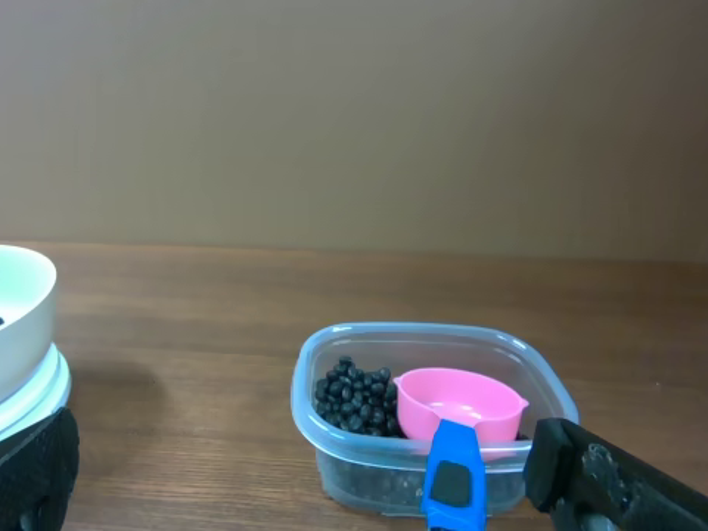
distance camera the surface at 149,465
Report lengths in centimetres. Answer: 30.5 cm.
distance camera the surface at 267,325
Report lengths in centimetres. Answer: 46.5 cm.
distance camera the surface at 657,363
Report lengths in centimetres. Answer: 45.6 cm.
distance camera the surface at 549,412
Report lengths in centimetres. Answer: 29.5 cm.
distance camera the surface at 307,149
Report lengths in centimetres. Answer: 58.1 cm.
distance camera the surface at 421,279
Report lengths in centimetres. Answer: 57.8 cm.
